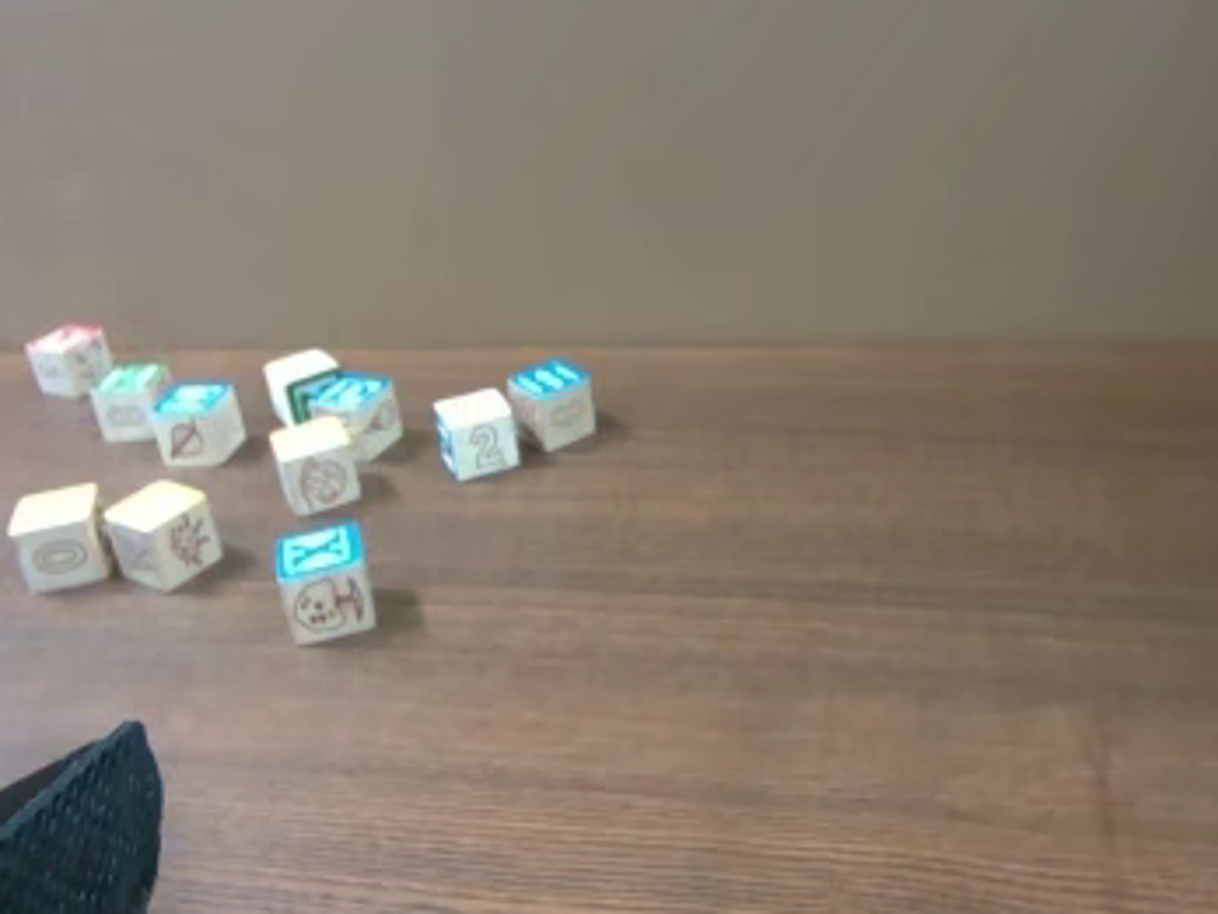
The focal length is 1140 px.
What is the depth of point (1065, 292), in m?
0.617
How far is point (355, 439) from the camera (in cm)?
53.3
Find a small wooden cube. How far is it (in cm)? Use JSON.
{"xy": [162, 527], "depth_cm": 44.7}
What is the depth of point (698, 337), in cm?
65.5
